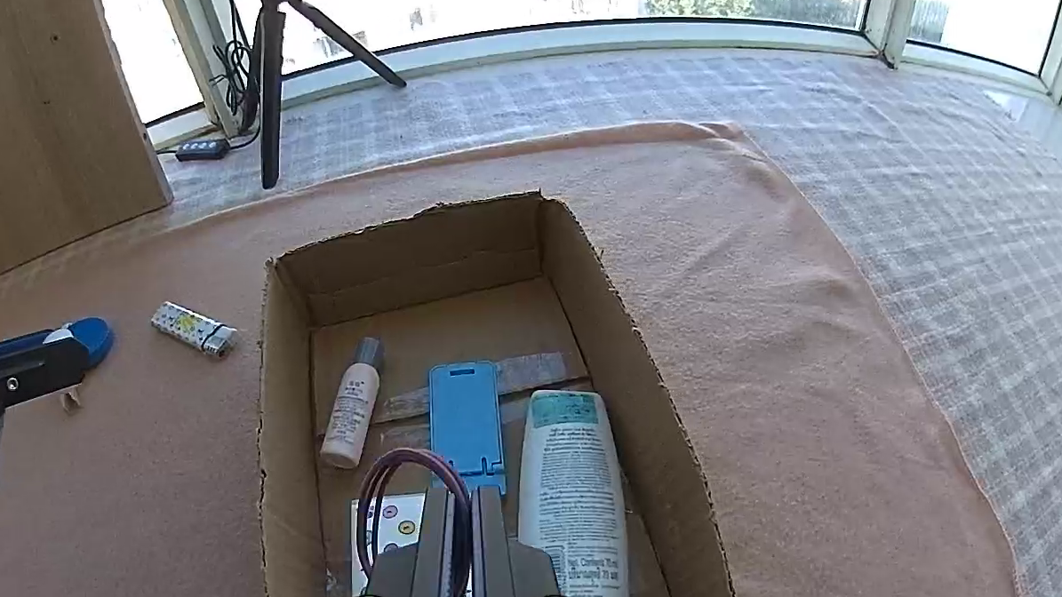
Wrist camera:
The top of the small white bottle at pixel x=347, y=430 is 0.028 m above the table.
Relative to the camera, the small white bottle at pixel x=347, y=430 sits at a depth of 0.274 m.
